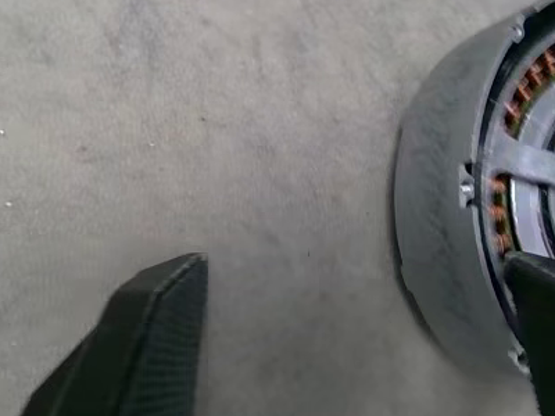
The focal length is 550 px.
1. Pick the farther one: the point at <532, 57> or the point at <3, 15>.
point at <532, 57>
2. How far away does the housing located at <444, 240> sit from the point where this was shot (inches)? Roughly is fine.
4
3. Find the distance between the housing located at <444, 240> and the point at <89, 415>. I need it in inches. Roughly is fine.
3
